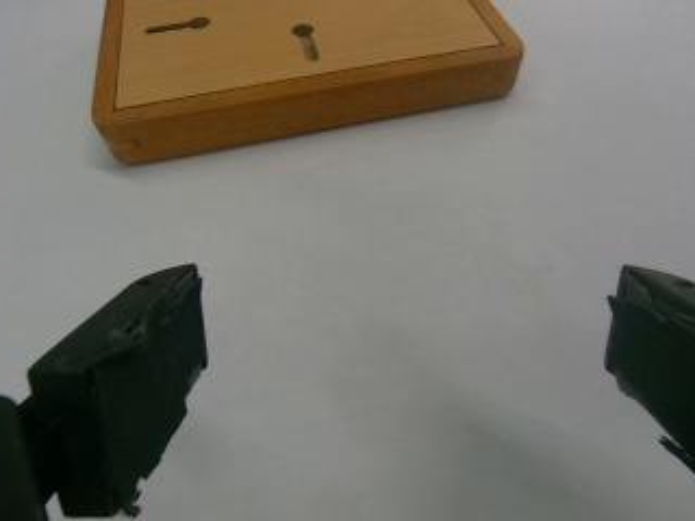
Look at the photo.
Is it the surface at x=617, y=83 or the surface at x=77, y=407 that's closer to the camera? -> The surface at x=77, y=407
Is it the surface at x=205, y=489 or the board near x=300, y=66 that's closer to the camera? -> The surface at x=205, y=489
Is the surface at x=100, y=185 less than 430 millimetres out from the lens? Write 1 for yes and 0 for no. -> 1
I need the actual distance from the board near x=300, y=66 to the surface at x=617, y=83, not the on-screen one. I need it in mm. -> 145 millimetres
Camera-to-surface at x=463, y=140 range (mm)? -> 195 millimetres
